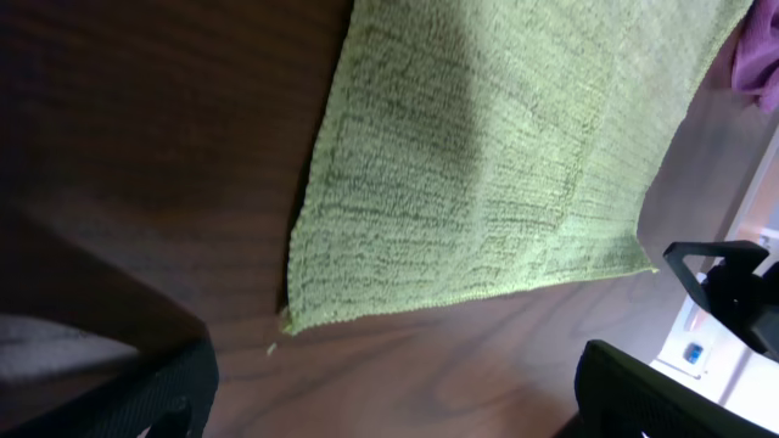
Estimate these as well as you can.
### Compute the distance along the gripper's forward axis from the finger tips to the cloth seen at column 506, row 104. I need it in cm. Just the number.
8.2

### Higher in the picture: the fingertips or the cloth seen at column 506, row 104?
The cloth seen at column 506, row 104

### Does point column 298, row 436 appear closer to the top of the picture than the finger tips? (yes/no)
No

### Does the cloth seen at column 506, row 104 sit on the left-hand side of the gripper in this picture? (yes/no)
No

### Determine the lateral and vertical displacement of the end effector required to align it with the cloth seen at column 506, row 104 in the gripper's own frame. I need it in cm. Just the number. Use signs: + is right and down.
(4.4, -4.6)

